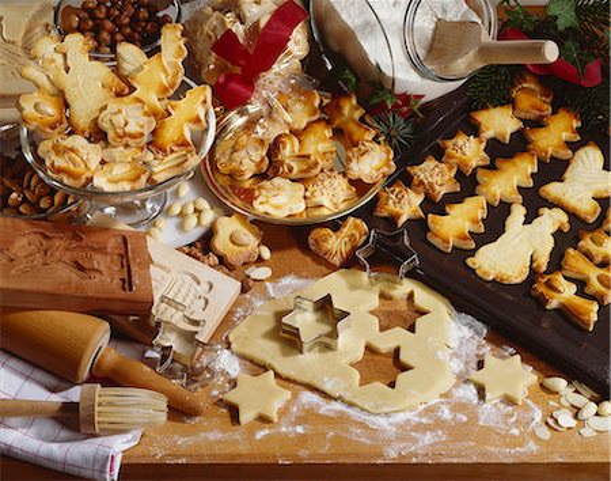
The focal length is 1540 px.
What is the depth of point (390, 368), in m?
1.737
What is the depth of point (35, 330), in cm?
167.9
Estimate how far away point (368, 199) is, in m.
1.849
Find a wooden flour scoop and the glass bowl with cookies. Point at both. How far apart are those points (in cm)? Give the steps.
Wooden flour scoop: at (481, 49), depth ≈ 183.6 cm
Glass bowl with cookies: at (116, 124), depth ≈ 173.3 cm
Difference in the image plane ≈ 43.3 cm
Depth difference = 183.6 - 173.3 = 10.3 cm
Total distance = √(difference in the image plane² + depth difference²) = √(43.3² + 10.3²) = 44.5 cm
